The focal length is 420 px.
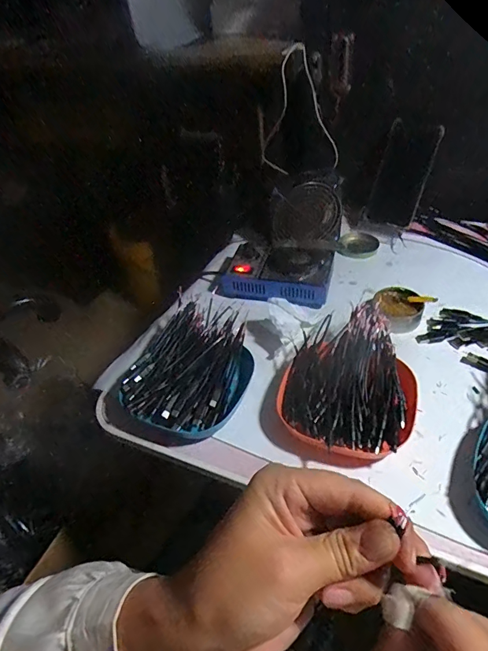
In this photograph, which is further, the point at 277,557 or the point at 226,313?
the point at 226,313

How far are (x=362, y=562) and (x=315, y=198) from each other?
0.57m

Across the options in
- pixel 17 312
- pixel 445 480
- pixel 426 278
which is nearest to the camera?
pixel 445 480

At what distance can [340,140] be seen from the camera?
2.443 ft

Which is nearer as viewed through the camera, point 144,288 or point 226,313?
point 226,313

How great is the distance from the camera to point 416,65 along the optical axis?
0.63 meters

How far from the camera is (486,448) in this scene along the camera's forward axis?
1.267 ft

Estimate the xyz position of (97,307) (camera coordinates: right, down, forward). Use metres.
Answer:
(-0.356, -0.044, 1.028)

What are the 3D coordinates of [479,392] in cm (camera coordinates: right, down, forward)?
(26.2, 7.4, 47.0)

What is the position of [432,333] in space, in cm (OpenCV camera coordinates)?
(24.0, 1.0, 53.9)

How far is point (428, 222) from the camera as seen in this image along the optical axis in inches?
28.95

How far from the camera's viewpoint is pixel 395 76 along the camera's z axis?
65.2 cm

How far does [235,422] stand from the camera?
0.46m

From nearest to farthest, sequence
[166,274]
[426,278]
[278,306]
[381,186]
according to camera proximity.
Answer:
[278,306] < [426,278] < [381,186] < [166,274]

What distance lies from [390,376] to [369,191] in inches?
15.65

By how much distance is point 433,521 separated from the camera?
37.4 cm

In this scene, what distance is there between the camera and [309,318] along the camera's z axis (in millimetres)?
566

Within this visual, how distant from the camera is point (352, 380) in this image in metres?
0.45

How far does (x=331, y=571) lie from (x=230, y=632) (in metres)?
0.05

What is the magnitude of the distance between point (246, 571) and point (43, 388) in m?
0.79

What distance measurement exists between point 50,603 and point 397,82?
76.0cm

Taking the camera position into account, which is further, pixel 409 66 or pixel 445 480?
pixel 409 66

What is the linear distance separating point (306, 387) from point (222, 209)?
1.973 ft
